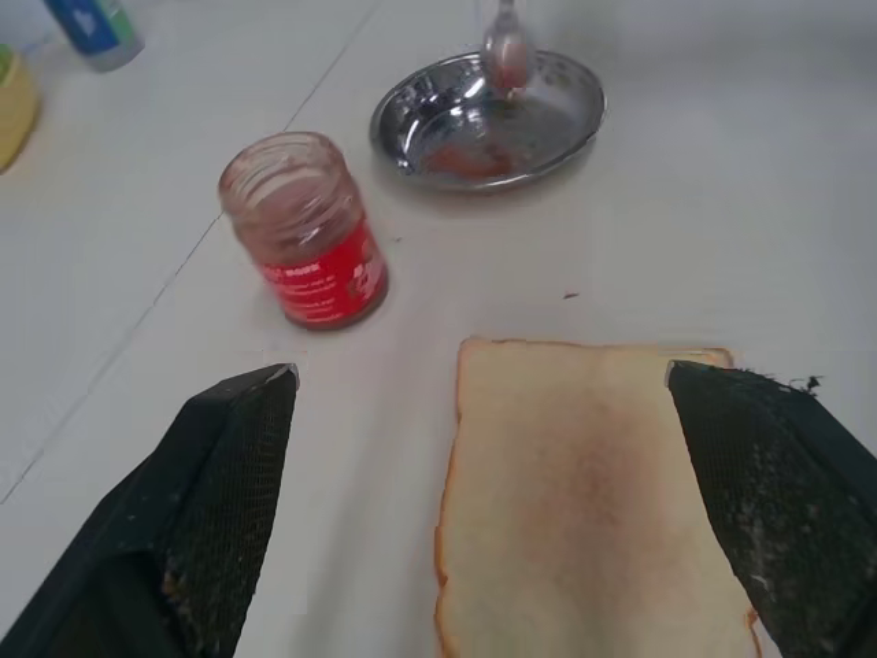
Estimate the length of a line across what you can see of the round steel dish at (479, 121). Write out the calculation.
Actual size ≈ 13.5 cm
Opposite edges: (371, 126), (601, 117)
Size in the image = √((601 - 371)² + (126 - 117)²) = 230 px
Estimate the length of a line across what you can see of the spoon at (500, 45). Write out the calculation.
Actual size ≈ 3.1 cm
Opposite edges: (483, 45), (530, 45)
Size in the image = 530 - 483 = 47 px
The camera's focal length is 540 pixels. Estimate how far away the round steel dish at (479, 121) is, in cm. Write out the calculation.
Distance from the camera = focal length × actual size / size in the image = 540 × 13.5 / 230 = 31.7 cm
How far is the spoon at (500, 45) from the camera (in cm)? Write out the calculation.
Distance from the camera = focal length × actual size / size in the image = 540 × 3.1 / 47 = 35.6 cm
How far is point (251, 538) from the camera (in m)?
0.078
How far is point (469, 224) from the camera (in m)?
0.292
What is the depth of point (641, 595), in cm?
16.1
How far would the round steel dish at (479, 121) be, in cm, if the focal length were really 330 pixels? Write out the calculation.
Distance from the camera = focal length × actual size / size in the image = 330 × 13.5 / 230 = 19.4 cm
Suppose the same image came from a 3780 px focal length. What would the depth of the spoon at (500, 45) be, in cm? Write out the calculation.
Distance from the camera = focal length × actual size / size in the image = 3780 × 3.1 / 47 = 249.3 cm
